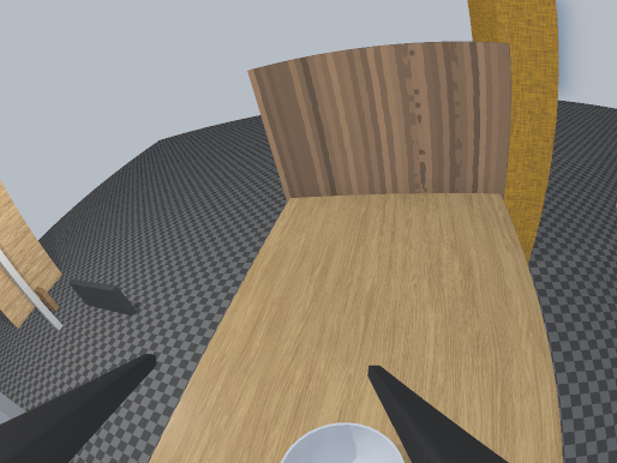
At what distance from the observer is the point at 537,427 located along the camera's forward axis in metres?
0.272

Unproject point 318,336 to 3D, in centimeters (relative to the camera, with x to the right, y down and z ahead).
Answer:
(1.7, 16.7, 48.4)

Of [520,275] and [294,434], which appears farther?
[520,275]

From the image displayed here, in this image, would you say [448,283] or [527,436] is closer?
[527,436]

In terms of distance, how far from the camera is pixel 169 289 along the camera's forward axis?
5.590 feet

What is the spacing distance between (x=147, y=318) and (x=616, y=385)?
2.239 m

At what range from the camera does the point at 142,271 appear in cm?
192.7

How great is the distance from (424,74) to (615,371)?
1.270m

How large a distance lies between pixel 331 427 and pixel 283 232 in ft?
1.609

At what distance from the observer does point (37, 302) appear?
1.461m

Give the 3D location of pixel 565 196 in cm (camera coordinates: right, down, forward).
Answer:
(170.7, -26.9, 160.1)

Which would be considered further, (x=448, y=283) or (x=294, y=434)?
(x=448, y=283)

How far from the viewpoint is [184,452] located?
13.70 inches

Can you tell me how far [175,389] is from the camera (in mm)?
1141

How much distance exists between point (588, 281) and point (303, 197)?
4.608ft

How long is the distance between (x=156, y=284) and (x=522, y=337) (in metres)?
1.884

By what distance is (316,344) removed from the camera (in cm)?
47.1

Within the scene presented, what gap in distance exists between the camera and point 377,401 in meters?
0.372

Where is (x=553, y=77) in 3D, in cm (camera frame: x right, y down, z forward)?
(84.2, -54.6, 76.6)

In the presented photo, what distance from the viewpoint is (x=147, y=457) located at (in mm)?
881

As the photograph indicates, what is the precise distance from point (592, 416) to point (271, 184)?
2491 millimetres
